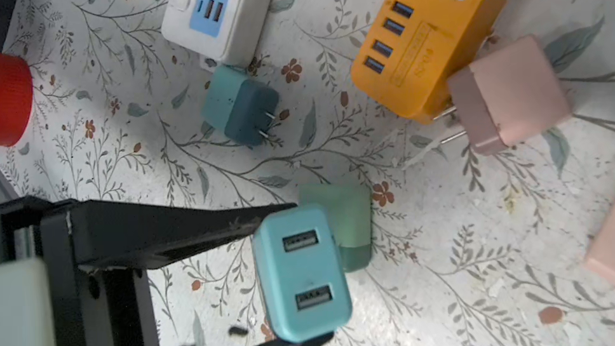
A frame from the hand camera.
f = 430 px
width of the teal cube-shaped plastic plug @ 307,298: 2.8 cm
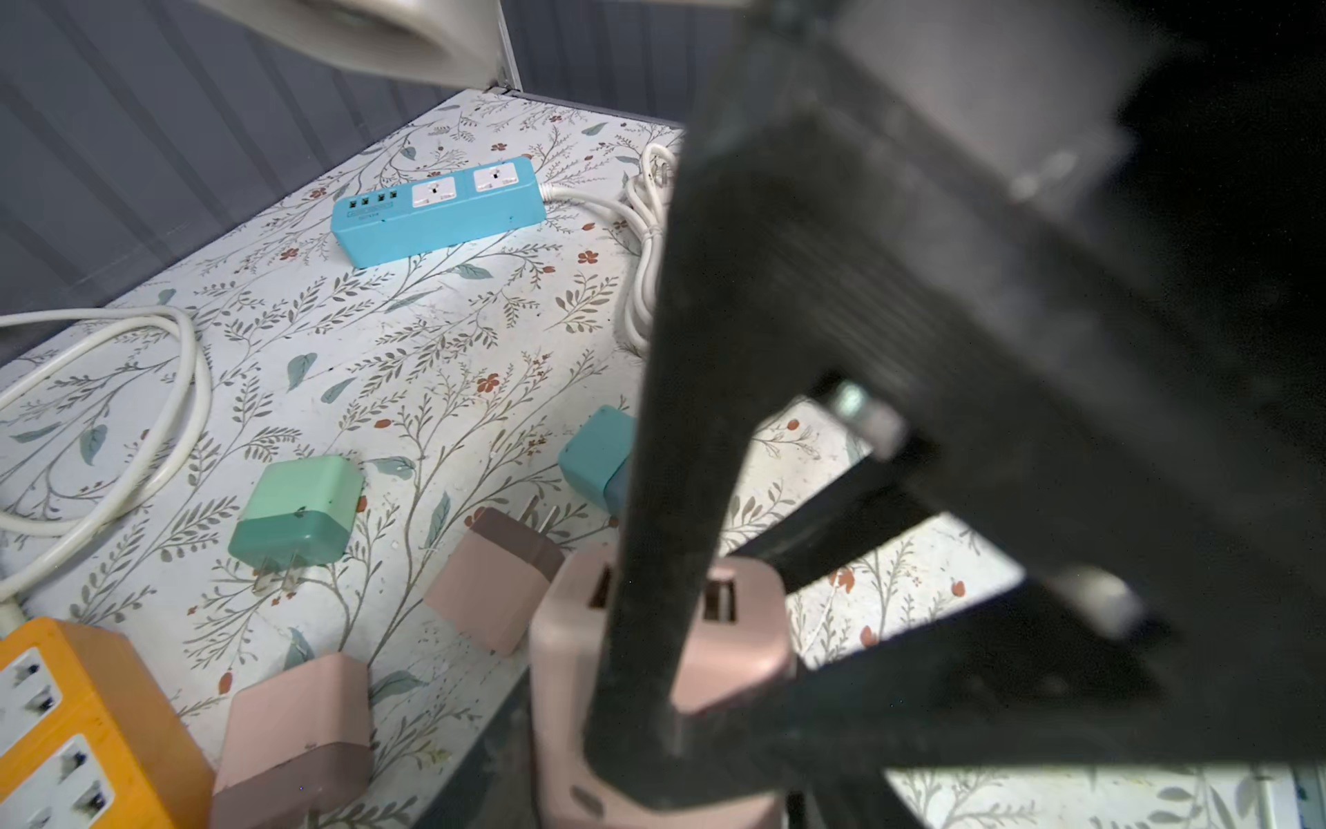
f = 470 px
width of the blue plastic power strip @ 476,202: 5.3 cm
